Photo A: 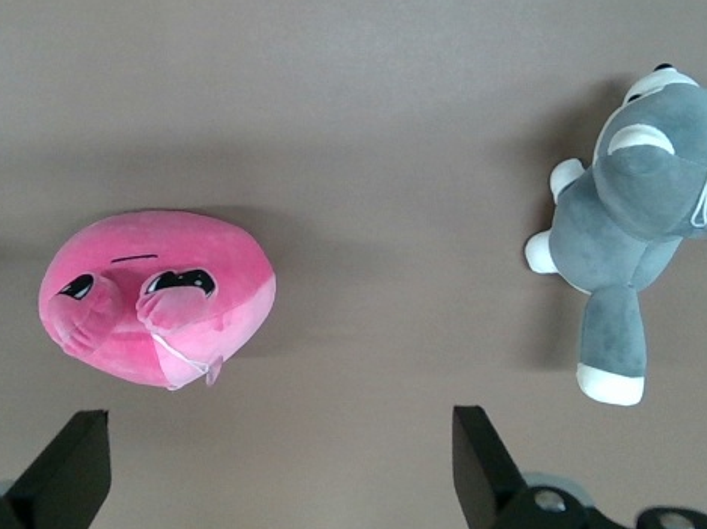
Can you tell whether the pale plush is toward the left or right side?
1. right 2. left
1
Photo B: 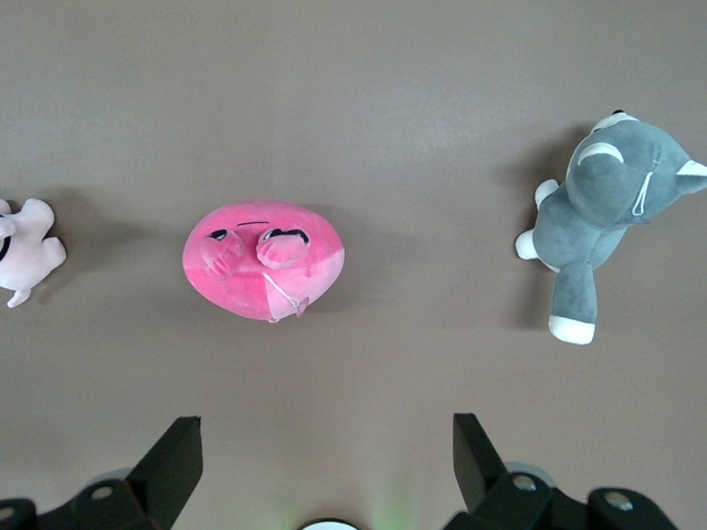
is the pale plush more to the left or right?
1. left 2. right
1
